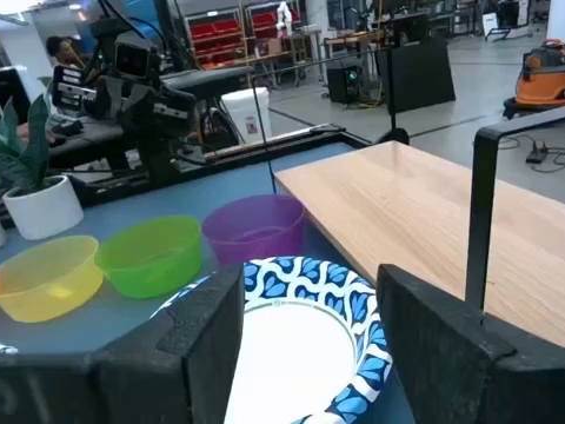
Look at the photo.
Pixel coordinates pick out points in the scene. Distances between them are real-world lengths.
The estimated distance from pixel (213, 200) to pixel (230, 319) is 56.0 cm.
In camera coordinates, pixel (230, 319) has a depth of 8.4 cm.
Of pixel (257, 289) and pixel (213, 200), nearest the camera position is pixel (257, 289).
Taking depth into account, pixel (257, 289) and pixel (80, 152) are 85.5 cm apart.
Depth comparison of pixel (228, 319) and pixel (308, 299): the farther is pixel (308, 299).
Looking at pixel (80, 152) and pixel (403, 311), the camera sits closer to pixel (403, 311).
